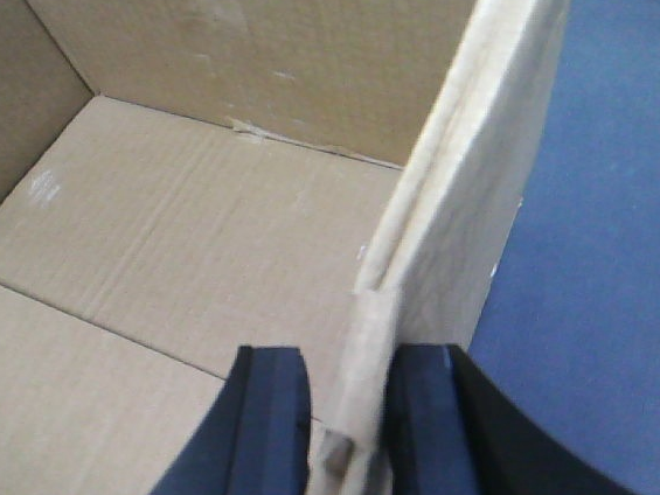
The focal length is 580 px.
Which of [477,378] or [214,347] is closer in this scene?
[477,378]

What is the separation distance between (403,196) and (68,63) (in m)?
0.362

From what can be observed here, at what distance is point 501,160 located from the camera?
150 mm

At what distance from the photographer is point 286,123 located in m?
0.354

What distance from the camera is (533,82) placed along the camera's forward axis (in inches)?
5.98

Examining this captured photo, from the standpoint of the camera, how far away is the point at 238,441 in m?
0.083

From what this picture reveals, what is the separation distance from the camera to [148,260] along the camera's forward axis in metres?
0.341

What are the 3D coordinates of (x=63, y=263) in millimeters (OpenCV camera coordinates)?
(-159, 9, 350)

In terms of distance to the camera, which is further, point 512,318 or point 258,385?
point 512,318

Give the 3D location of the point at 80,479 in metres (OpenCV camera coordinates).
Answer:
(-0.118, 0.110, 0.282)

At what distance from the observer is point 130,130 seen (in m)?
0.400

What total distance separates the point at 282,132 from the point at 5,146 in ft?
0.579

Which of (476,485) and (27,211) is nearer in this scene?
(476,485)

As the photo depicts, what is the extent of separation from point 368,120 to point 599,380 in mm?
288

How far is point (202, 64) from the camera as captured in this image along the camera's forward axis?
1.108ft

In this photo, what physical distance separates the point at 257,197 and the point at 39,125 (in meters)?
0.163

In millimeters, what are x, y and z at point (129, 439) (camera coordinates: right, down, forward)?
(-97, 93, 287)

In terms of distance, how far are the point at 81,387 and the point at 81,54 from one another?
213mm

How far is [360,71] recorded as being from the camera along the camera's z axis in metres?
0.292

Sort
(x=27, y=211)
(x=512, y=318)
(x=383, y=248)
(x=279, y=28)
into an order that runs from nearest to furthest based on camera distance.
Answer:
(x=383, y=248)
(x=279, y=28)
(x=27, y=211)
(x=512, y=318)

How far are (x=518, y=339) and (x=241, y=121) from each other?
0.278 meters

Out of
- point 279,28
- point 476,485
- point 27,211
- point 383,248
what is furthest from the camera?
point 27,211

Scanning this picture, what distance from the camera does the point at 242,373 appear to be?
100 mm
